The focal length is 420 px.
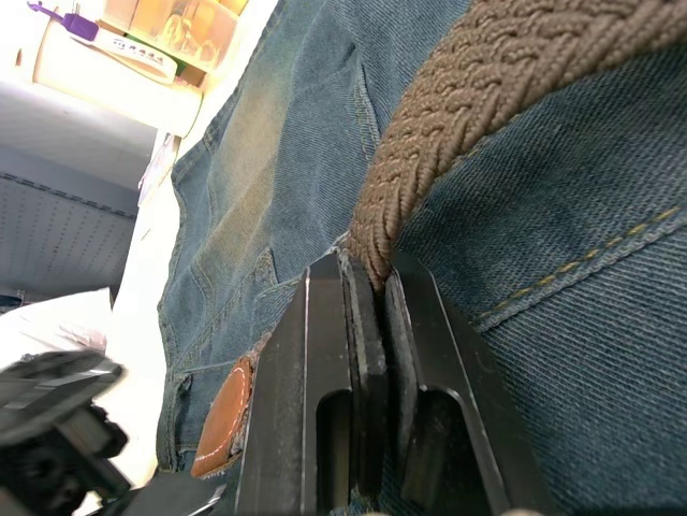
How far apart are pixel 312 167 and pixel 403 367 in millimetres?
123

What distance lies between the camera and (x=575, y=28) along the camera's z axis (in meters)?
0.058

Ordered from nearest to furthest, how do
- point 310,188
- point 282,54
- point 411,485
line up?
point 411,485 → point 310,188 → point 282,54

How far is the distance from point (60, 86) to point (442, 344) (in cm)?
54.1

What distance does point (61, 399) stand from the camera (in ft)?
0.439

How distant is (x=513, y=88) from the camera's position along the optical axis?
0.062 meters

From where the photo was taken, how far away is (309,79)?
197 millimetres

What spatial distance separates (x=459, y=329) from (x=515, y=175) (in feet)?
0.131

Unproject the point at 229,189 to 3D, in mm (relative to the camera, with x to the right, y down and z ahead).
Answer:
(-84, -48, 316)

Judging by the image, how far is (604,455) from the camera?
2.65 inches

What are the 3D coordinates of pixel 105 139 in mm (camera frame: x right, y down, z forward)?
(-467, -227, 828)

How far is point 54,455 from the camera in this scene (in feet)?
0.532

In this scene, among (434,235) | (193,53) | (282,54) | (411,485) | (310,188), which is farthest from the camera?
(193,53)

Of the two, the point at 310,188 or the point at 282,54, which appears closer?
the point at 310,188

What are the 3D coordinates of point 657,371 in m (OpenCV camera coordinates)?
(0.050, 0.019, 0.065)

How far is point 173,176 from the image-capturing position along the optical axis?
0.497 meters

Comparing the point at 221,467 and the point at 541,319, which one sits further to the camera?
the point at 221,467

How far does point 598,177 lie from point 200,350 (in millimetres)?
246

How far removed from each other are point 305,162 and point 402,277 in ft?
0.370

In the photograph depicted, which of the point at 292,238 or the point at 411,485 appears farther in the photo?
the point at 292,238

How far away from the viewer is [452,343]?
0.210ft

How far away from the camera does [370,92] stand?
147 mm
